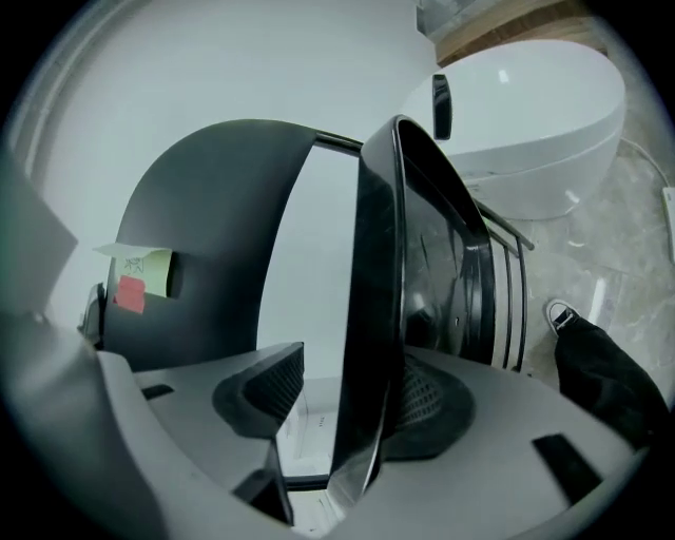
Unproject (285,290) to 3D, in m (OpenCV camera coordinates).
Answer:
(-0.198, 0.092, 0.572)

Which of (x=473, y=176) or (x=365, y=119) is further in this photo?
(x=365, y=119)

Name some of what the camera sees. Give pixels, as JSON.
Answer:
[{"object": "backrest", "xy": [210, 244]}]

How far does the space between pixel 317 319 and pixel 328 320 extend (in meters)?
0.044

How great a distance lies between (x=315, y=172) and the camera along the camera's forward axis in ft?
1.693

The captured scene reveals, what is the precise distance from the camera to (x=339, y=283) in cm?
63.3

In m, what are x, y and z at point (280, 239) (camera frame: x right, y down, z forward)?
(-0.204, -0.090, 0.534)

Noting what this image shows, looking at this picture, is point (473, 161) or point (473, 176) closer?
point (473, 161)

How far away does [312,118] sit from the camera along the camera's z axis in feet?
1.519

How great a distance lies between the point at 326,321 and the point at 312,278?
7.17 inches

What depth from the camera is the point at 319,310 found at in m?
0.620

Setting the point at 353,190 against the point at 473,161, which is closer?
the point at 473,161

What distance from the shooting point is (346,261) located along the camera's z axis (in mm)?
620

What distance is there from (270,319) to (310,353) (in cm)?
20.5

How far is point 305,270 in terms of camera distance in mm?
583

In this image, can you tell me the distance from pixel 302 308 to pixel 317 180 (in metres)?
0.478

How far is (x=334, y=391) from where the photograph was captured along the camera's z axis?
406 mm

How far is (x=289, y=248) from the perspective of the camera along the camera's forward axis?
21.61 inches
